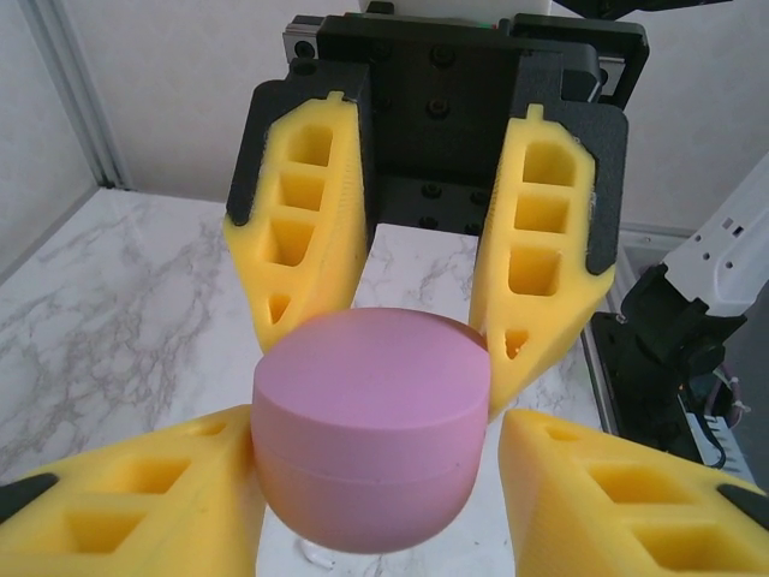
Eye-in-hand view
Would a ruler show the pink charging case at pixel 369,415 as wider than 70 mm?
No

